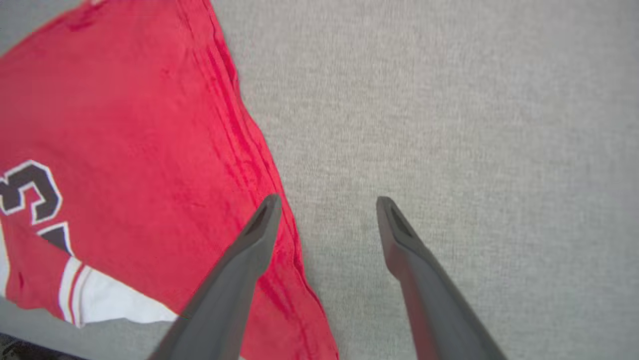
estimated depth of pixel (129,240) - 165 millimeters.
estimated depth of pixel (447,42) - 171 millimeters.
estimated depth of pixel (463,189) - 158 millimeters.
estimated depth of pixel (347,130) - 166 millimeters.
estimated depth of pixel (80,331) - 177 millimeters.
